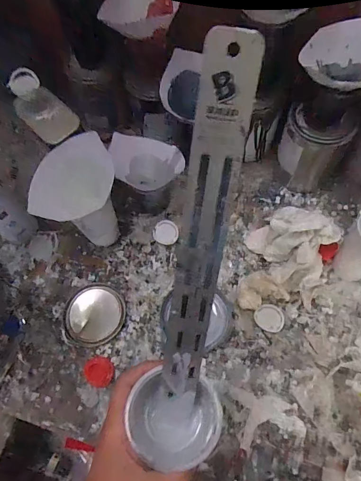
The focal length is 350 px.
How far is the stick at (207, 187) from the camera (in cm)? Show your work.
Opposite edges: (243, 28), (171, 391)
Physical span ≈ 26.2 cm
Span in pixels = √((243 − 171)² + (391 − 28)²) = 370 px
Distance from the camera = focal length × physical span / span in pixels = 350 × 26.2 / 370 = 24.8 cm
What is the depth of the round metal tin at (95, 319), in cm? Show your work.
Opposite edges: (94, 284), (94, 347)
Physical span ≈ 10.2 cm
Span in pixels = 347 − 284 = 63 px
Distance from the camera = focal length × physical span / span in pixels = 350 × 10.2 / 63 = 56.7 cm
